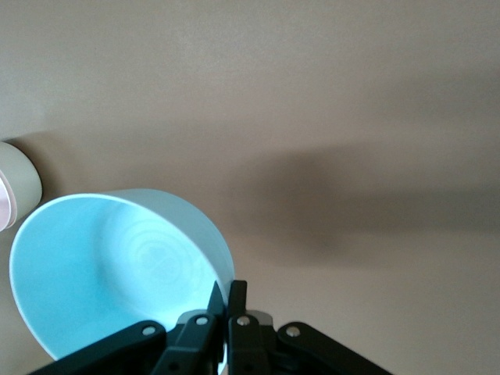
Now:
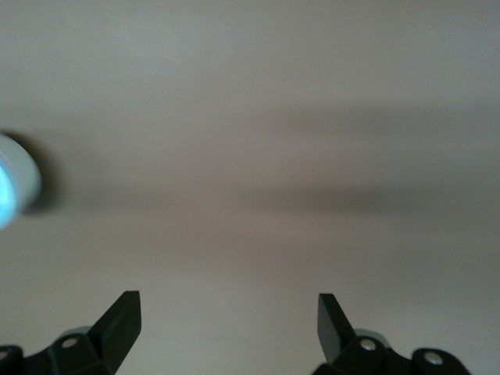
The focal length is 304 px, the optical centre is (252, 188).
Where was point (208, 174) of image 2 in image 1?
[184, 166]
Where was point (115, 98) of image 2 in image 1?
[78, 92]
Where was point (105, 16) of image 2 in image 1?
[46, 0]
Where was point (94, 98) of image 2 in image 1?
[61, 96]
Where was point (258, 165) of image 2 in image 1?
[236, 147]
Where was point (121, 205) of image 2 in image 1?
hidden
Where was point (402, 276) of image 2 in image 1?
[472, 294]
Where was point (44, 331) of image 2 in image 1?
hidden
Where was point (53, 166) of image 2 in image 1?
[48, 172]
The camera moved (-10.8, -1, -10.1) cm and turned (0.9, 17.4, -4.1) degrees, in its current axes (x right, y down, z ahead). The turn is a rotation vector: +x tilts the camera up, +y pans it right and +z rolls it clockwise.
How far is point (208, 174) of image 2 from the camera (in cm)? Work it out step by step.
Match in image 1: (184, 166)
Lens distortion: small
With the camera's turn undone = (184, 166) rotated by (-0.9, -17.4, 4.1) degrees = (79, 159)
Disparity in x = 79 - 208 = -129 px
Pixels from centre = 79 - 252 = -173 px
Depth = (focal length * move right - pixels from centre * move ahead) / disparity = (304 * (-10.8) - (-173) * (-10.1)) / (-129) = (-3283.2 - 1747.3) / (-129) = -5030.5 / (-129) = 39.0 cm
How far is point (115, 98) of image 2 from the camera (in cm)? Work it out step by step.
Match in image 1: (78, 92)
Lens distortion: small
With the camera's turn undone = (78, 92) rotated by (-0.9, -17.4, 4.1) degrees = (-64, 53)
Disparity in x = -64 - 115 = -179 px
Pixels from centre = -64 - 252 = -316 px
Depth = (focal length * move right - pixels from centre * move ahead) / disparity = (304 * (-10.8) - (-316) * (-10.1)) / (-179) = (-3283.2 - 3191.6) / (-179) = -6474.8 / (-179) = 36.2 cm
